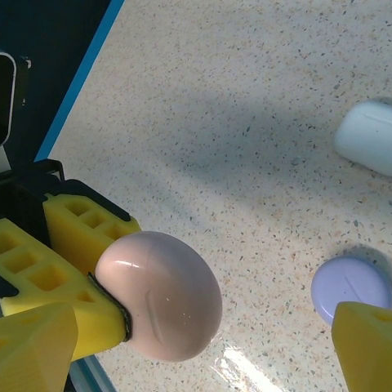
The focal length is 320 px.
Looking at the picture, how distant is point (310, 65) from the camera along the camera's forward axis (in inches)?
11.35

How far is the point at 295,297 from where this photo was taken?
23.9 centimetres

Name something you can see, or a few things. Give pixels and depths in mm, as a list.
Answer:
- white case [386,138]: 210 mm

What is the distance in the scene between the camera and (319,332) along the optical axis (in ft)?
0.728

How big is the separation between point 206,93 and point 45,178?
0.250 m

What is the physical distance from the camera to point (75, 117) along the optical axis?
22.01 inches

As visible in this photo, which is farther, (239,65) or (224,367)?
(239,65)

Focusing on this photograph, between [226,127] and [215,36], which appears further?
[215,36]

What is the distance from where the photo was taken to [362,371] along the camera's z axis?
7.7cm

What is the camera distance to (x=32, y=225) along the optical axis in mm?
148

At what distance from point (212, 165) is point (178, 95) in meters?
0.120

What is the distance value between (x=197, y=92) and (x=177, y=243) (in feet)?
0.989

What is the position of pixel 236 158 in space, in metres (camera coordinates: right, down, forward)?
(0.039, -0.036, 0.312)

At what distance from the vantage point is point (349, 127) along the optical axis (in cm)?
22.9

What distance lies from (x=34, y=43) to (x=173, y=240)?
620 mm

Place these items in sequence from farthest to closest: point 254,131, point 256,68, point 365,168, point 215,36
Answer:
point 215,36 → point 256,68 → point 254,131 → point 365,168

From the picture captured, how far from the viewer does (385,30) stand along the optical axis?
0.254 metres

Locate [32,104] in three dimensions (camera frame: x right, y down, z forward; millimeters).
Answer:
(-313, -174, 612)
